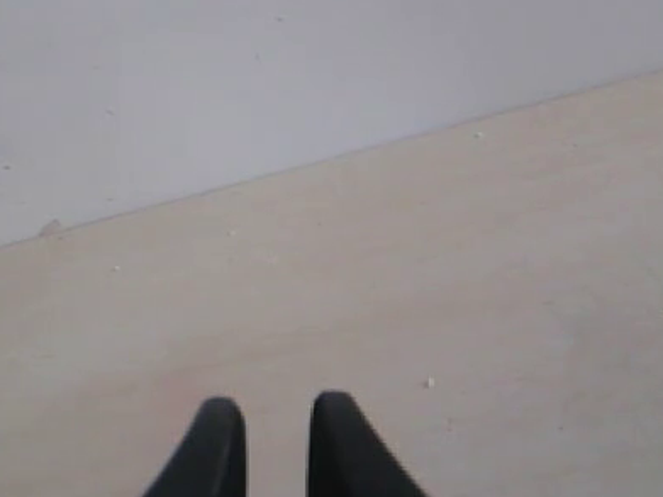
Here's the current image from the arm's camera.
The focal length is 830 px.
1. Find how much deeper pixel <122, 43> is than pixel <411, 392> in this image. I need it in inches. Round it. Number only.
7
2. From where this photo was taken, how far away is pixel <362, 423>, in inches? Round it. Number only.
4
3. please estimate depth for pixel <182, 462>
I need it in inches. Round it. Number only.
4
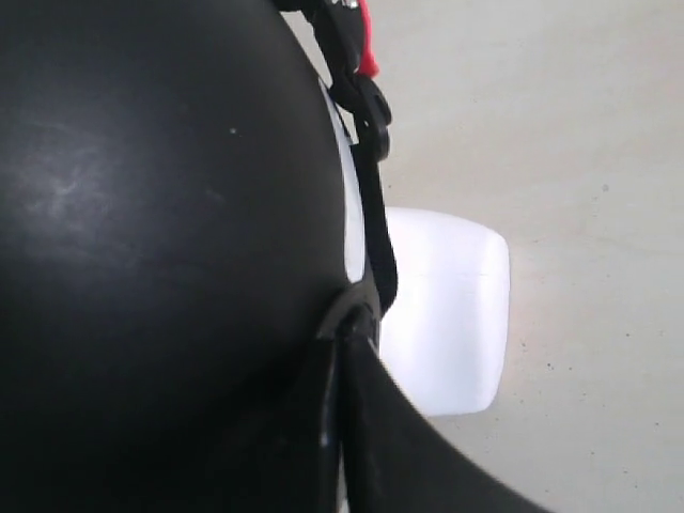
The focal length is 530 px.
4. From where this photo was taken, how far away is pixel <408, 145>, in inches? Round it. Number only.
18
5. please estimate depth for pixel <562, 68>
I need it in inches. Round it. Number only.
15
